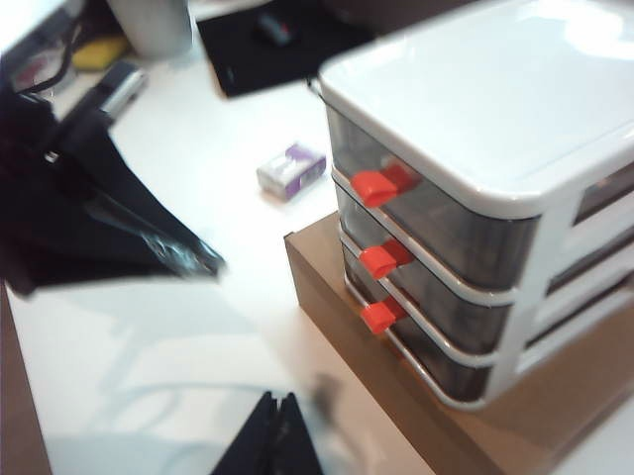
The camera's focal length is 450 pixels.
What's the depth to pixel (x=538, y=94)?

approx. 7.2 inches

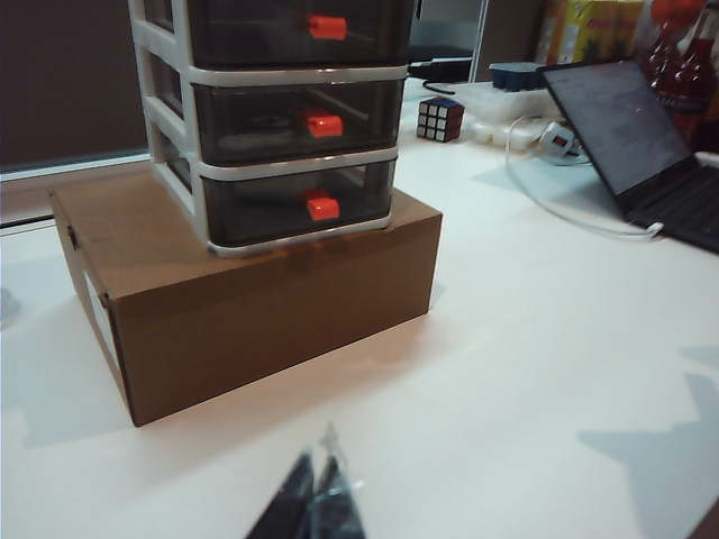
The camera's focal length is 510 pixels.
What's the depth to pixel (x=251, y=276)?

approx. 12.1 inches

